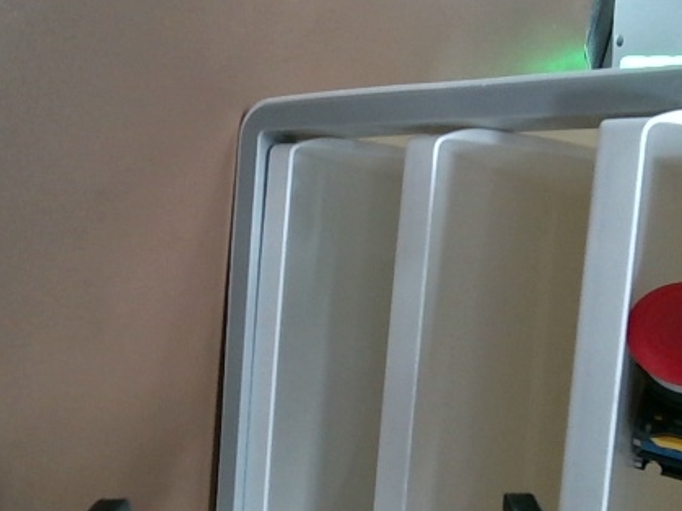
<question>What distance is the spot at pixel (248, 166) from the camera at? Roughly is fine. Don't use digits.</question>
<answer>Two hundred fifty-eight millimetres.</answer>
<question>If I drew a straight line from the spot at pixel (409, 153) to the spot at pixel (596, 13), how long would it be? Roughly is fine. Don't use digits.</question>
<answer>Five hundred forty millimetres.</answer>
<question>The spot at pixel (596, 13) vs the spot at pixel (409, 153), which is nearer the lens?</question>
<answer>The spot at pixel (409, 153).</answer>
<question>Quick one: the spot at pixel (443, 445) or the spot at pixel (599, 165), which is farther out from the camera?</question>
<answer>The spot at pixel (443, 445).</answer>
